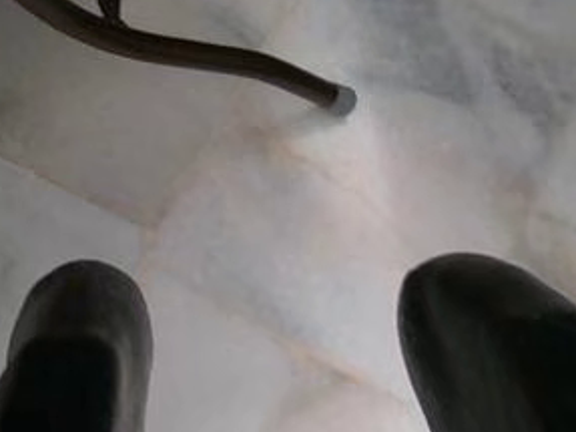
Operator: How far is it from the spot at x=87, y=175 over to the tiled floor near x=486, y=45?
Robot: About 15.7 in.
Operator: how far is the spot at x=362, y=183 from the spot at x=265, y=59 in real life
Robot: About 5.8 in.
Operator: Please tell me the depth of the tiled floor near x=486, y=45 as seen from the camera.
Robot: About 32.2 in.
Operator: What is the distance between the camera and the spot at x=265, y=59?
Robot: About 26.1 in.
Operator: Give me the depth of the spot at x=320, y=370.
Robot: About 26.7 in.
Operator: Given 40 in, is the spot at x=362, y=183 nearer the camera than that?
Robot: Yes.
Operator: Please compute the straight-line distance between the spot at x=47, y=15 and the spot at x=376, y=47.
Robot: About 14.0 in.
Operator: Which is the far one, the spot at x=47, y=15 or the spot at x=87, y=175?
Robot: The spot at x=87, y=175.
